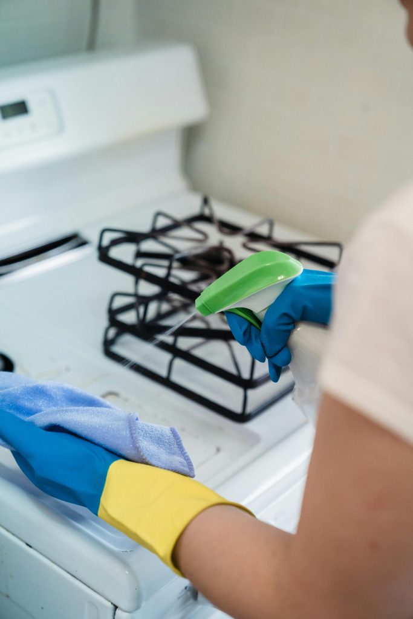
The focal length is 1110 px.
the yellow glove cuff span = 13.9cm
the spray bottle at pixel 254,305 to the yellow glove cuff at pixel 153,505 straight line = 24.8cm
